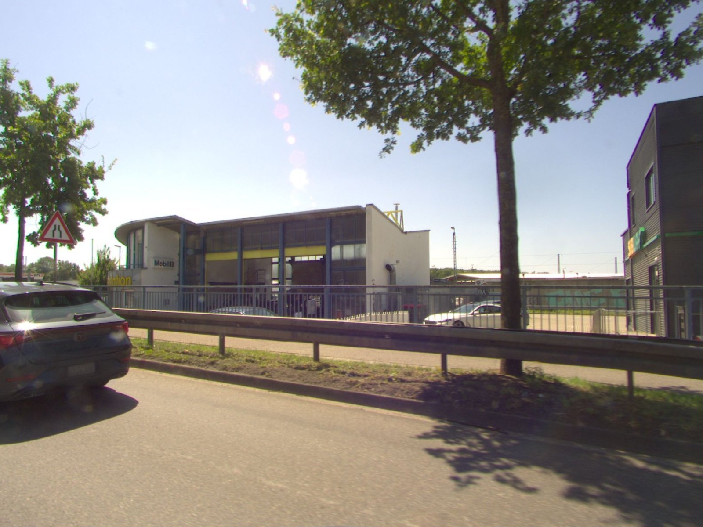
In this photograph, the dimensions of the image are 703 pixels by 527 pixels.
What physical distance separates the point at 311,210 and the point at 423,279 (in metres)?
10.6

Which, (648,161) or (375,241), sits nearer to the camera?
(648,161)

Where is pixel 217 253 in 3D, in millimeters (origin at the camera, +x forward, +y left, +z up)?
(27248, 8571, 622)

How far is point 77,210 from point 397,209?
1950 centimetres

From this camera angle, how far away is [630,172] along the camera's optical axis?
19.9 meters

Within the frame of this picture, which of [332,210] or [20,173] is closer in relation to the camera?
[20,173]

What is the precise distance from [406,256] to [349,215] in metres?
5.76

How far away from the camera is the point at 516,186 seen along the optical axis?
212 inches

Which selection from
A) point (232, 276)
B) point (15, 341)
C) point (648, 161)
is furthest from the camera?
point (232, 276)

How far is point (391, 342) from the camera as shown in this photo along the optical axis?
5529 mm

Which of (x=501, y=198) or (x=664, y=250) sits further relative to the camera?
(x=664, y=250)

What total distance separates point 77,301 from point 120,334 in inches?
25.1

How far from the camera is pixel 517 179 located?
543cm

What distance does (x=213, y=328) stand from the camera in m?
7.14

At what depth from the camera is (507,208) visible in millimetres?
5345

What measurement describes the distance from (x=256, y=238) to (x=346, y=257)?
20.6 ft

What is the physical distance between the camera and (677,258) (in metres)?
13.2

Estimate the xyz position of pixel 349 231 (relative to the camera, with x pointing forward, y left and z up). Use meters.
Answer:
(23.19, 0.15, 1.67)

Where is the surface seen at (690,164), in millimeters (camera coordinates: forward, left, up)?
(13221, -10003, 2809)

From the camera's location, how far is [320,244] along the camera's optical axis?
23.9m

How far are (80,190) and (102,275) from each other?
33.9 meters

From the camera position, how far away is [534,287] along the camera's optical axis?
780 cm

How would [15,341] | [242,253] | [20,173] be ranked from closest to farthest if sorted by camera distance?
[15,341]
[20,173]
[242,253]
